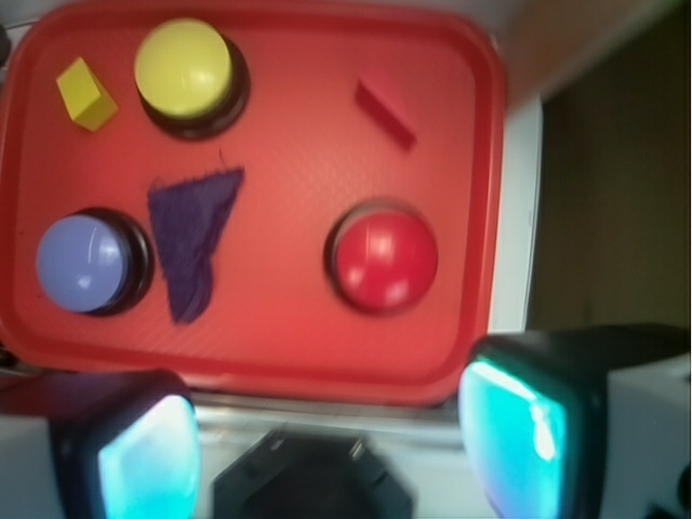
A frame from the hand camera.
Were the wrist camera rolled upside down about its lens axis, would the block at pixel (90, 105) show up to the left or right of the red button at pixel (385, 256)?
Right.
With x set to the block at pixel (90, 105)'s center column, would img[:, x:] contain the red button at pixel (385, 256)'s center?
Yes.
